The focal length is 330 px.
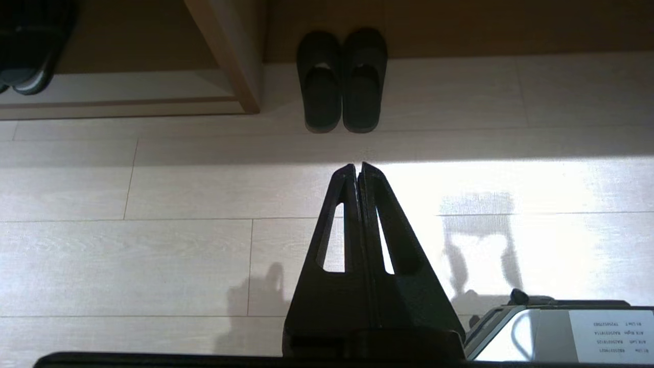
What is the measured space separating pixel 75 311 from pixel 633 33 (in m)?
1.39

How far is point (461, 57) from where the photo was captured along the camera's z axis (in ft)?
2.59

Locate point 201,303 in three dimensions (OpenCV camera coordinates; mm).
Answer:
(-255, 234, 663)

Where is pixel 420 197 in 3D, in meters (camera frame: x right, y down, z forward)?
(0.195, 0.023, 0.702)

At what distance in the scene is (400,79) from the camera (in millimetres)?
781

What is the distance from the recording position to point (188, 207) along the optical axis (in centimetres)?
72.0

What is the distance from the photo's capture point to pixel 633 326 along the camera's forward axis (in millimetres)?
395

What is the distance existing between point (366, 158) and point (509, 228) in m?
0.33

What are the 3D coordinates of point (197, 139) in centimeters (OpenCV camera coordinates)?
(-30.1, -10.8, 76.3)

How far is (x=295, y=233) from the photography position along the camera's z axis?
694mm

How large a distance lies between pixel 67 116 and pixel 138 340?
1.783 feet

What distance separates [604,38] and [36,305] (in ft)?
4.59

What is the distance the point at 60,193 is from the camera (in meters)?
0.74

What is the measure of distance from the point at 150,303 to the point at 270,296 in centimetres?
24.6

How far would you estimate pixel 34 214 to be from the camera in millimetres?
735

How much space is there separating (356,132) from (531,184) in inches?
15.23

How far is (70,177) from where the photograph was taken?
75.5 centimetres

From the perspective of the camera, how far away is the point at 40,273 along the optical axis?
2.291 ft
